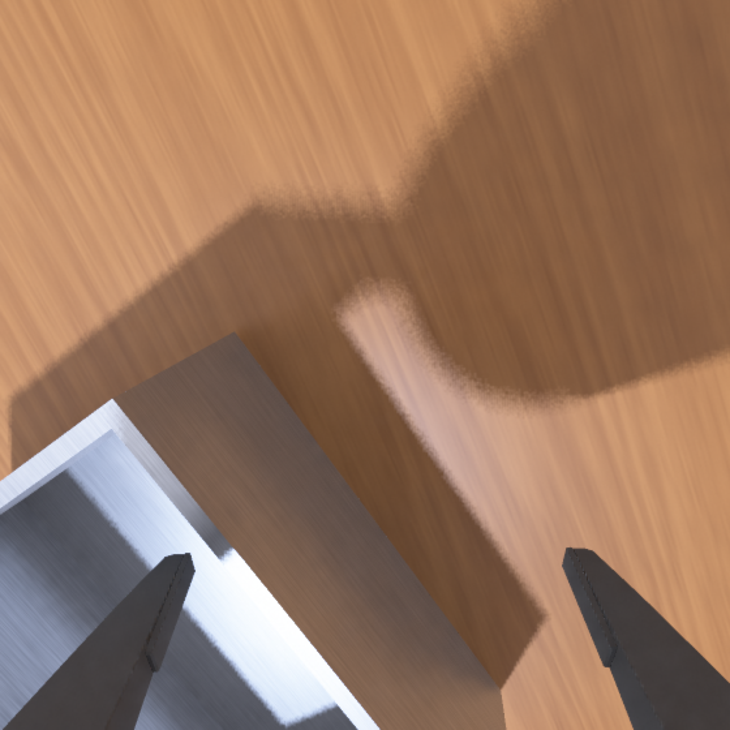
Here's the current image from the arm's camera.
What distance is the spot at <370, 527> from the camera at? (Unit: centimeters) about 16.2 centimetres
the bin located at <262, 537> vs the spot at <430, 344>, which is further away the spot at <430, 344>
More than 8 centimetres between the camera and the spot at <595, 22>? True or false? true
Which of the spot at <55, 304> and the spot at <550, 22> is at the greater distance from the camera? the spot at <55, 304>
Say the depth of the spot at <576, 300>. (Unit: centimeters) about 13.9 centimetres
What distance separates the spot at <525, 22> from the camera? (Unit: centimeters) about 12.2 centimetres
